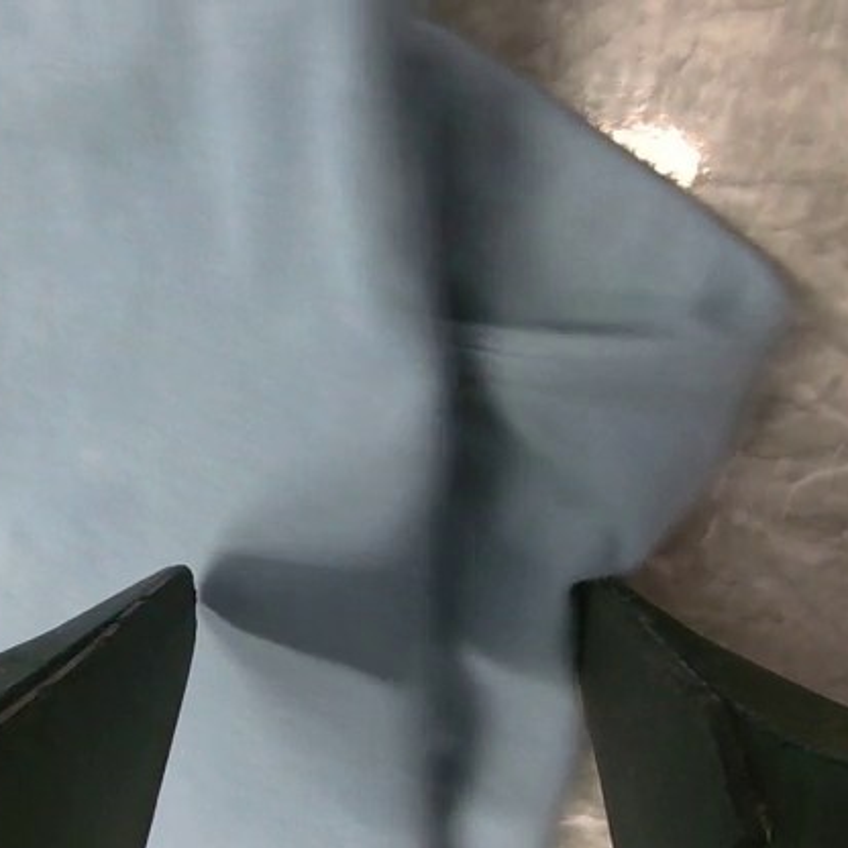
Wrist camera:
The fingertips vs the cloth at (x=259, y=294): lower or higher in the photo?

In the photo, the fingertips appear lower than the cloth at (x=259, y=294).

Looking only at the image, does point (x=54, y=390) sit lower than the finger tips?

Nope.

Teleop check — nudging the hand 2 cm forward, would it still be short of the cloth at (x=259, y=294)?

yep

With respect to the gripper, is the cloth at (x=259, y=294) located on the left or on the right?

Aligning the TCP with the cloth at (x=259, y=294) requires a shift to the left.

